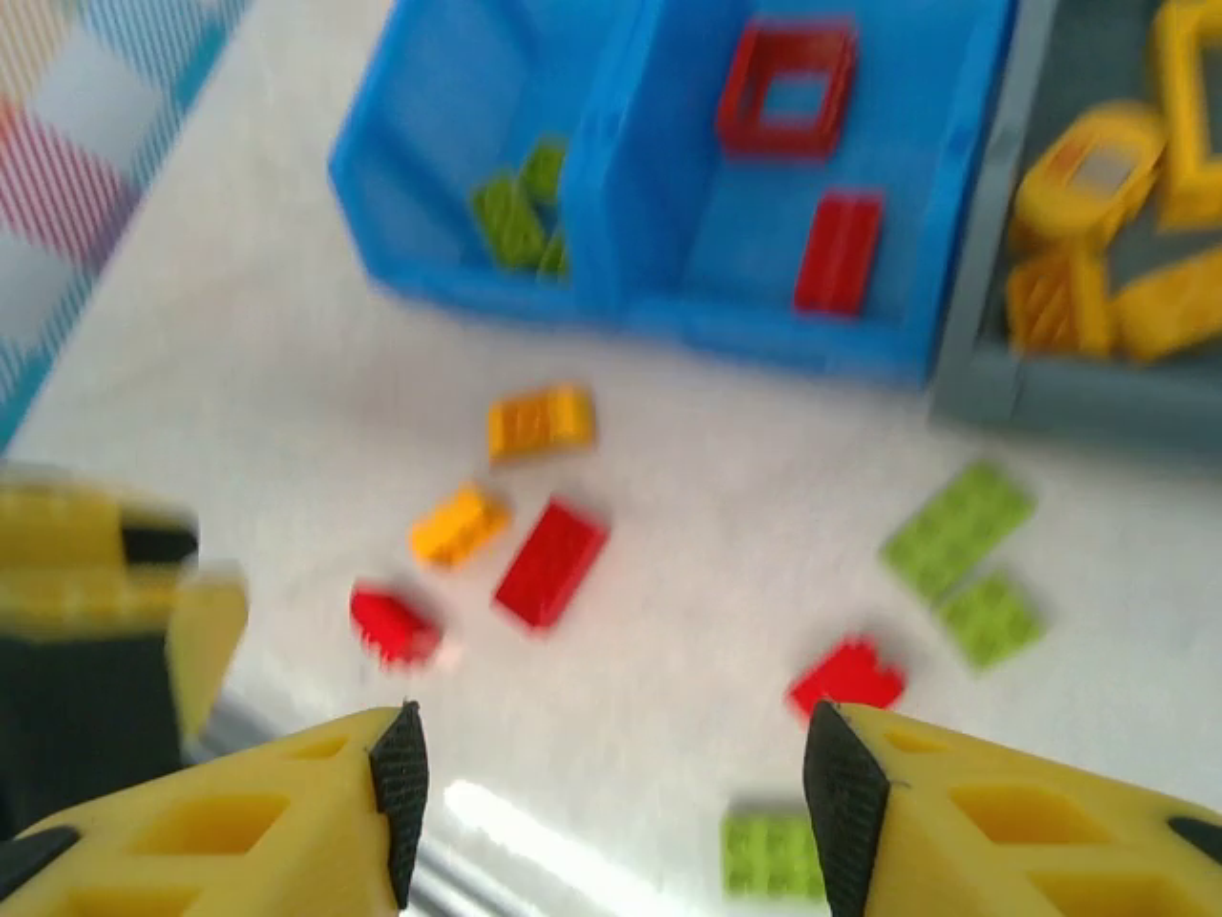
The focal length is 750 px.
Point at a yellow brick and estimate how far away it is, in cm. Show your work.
Location: (451, 533)
Endpoints: (420, 557), (493, 498)
Size in the image = √((493 − 420)² + (557 − 498)²) = 94 px
Actual size ≈ 5.0 cm
Depth = focal length × actual size / size in the image = 750 × 5.0 / 94 = 39.9 cm
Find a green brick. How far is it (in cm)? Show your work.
Location: (982, 505)
Endpoints: (903, 580), (1009, 481)
Size in the image = √((1009 − 903)² + (580 − 481)²) = 145 px
Actual size ≈ 6.3 cm
Depth = focal length × actual size / size in the image = 750 × 6.3 / 145 = 32.6 cm
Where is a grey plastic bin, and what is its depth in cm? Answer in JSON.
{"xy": [1079, 56], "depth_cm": 37.0}
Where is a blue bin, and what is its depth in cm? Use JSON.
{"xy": [684, 237], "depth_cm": 40.3}
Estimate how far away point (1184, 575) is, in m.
0.30
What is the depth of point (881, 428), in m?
0.36
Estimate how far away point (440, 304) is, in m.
0.44
